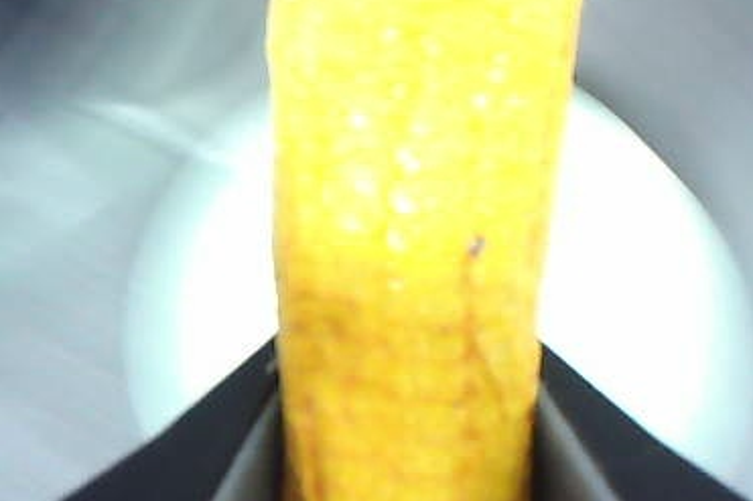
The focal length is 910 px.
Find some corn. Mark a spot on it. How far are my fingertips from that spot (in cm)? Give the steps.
Where the fingertips would meet: at (403, 354), depth: about 13.4 cm
Corn: at (419, 220), depth: about 9.4 cm
Ahead = object depth - fingertip depth = 9.4 - 13.4 = -4.0 cm
Right of the fingertips: about 0.2 cm
Down from the fingertips: about -2.2 cm
Straight-line distance = sqrt(ahead^2 + right^2 + down^2) = sqrt((-4.0)^2 + 0.2^2 + (-2.2)^2) = 4.6 cm
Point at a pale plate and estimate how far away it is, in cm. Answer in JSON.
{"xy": [664, 282], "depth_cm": 34.5}
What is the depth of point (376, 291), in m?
0.095
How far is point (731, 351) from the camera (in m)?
0.333
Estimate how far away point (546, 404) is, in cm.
10.8
